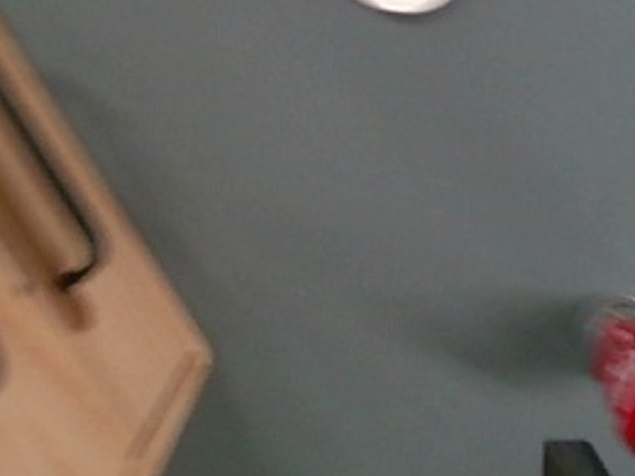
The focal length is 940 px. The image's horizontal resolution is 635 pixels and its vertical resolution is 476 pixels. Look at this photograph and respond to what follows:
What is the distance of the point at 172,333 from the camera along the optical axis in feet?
1.884

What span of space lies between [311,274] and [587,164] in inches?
7.15

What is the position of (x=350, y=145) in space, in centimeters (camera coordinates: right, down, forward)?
(2.0, -5.7, 57.3)

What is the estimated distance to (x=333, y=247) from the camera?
1.937 ft

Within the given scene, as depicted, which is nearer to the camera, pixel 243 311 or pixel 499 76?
pixel 499 76

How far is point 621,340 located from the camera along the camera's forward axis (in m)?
0.552

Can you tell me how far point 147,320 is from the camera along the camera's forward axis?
54.8cm

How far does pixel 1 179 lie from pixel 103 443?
0.134 metres

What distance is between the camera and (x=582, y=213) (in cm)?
57.4

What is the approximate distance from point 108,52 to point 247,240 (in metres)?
0.144

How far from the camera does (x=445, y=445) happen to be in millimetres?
619

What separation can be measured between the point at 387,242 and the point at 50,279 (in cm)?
21.3

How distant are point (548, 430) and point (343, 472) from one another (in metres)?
0.134

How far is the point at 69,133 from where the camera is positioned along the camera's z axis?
1.888 ft

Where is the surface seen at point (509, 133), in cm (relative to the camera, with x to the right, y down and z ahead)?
(11.5, -6.4, 56.4)

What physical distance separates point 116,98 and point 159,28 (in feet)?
0.171

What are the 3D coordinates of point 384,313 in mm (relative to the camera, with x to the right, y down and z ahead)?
(42, 46, 599)

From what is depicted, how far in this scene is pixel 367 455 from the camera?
626mm

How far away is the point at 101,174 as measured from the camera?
0.586 m
